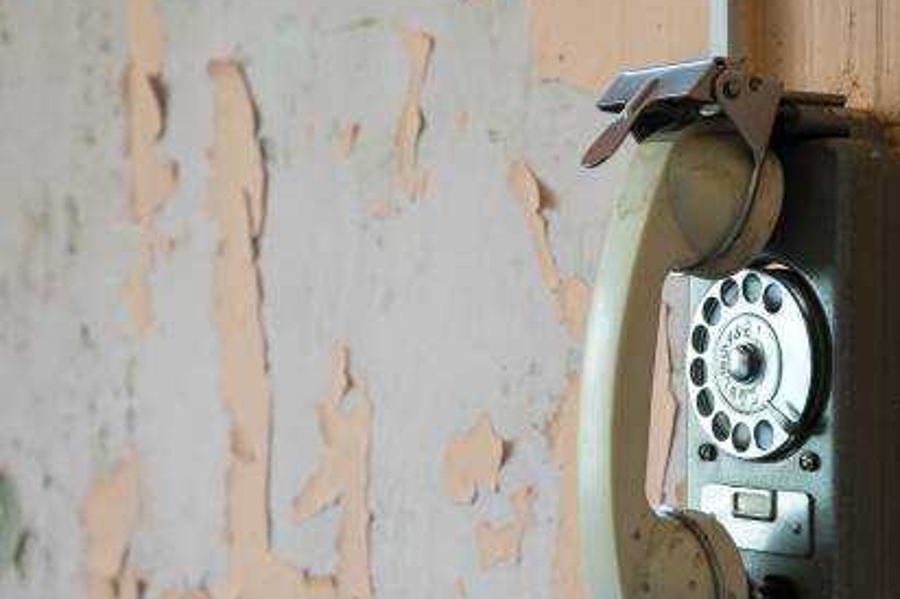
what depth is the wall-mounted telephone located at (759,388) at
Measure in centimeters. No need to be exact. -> I'd say 98 centimeters.
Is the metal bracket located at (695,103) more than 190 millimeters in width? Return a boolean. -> false
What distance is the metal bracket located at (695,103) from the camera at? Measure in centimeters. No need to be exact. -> About 95 centimeters from the camera.
